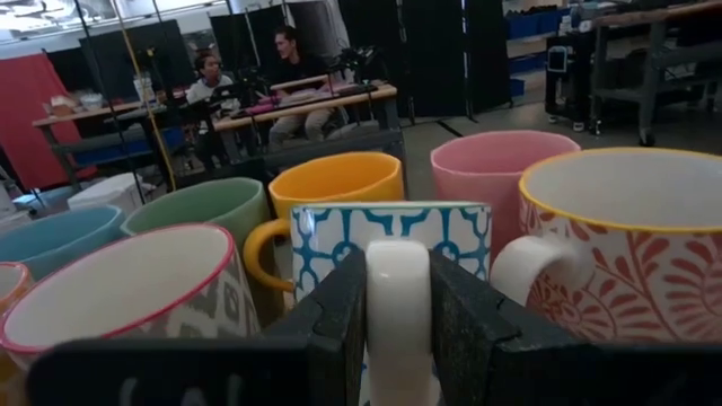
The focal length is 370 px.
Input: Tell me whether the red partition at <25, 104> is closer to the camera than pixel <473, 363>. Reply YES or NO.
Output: NO
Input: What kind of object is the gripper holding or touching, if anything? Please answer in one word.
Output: Mug
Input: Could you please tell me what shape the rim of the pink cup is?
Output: The rim of the pink cup is round.
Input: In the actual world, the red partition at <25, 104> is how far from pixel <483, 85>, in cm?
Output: about 508 cm
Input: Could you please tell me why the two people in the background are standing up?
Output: The two people in the background are actually sitting, not standing.
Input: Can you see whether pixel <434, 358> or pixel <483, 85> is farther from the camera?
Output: pixel <483, 85>
